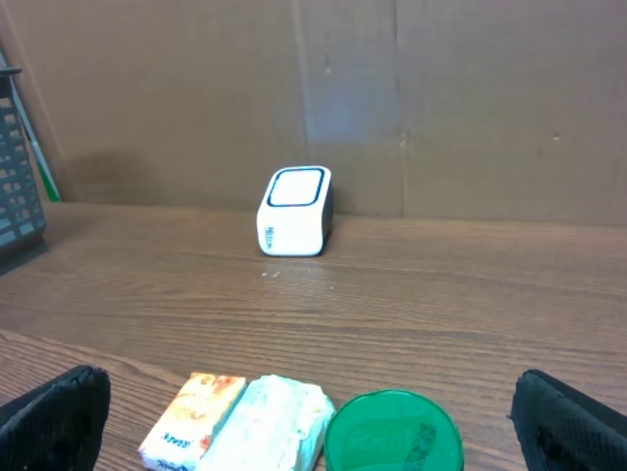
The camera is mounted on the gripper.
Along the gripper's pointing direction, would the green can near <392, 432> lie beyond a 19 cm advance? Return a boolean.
false

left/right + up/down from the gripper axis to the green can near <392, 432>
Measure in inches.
Shift 1.5 in right and 4.0 in down.

